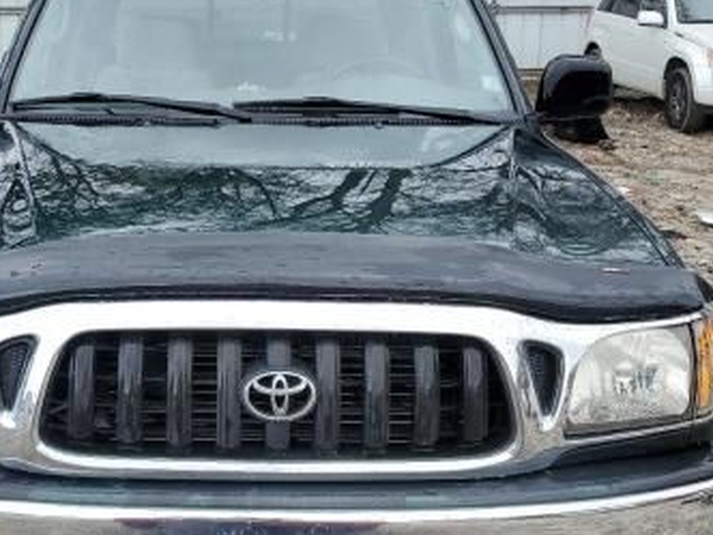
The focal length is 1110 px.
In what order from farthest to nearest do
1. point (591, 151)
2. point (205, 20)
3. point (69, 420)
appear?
point (591, 151) → point (205, 20) → point (69, 420)

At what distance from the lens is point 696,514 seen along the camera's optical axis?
84.1 inches

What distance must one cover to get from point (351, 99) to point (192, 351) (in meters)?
1.54

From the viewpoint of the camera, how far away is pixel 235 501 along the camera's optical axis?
6.35 ft

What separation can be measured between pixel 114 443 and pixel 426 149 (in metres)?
1.34

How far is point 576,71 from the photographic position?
12.5 feet

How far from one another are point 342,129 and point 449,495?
1398 millimetres

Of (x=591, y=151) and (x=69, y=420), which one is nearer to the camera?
(x=69, y=420)

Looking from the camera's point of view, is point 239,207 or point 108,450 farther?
point 239,207

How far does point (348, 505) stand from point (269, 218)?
65 cm

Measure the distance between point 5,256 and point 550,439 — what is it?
109 centimetres

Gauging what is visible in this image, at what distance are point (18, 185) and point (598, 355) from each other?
4.49 feet

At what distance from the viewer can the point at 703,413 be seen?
7.34ft

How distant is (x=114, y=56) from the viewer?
348 centimetres

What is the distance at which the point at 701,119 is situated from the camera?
11.7 m

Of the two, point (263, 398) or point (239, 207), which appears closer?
point (263, 398)

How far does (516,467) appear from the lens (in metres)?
2.06

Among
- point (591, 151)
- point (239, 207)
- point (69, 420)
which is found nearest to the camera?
point (69, 420)

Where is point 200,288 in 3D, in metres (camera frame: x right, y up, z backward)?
(-0.28, -0.04, -1.97)

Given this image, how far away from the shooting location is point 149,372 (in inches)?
78.4

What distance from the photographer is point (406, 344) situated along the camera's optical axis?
2.05 metres

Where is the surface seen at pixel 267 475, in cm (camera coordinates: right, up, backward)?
(-16, -38, -199)

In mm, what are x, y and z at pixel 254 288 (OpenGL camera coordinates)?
(-184, -39, -1983)
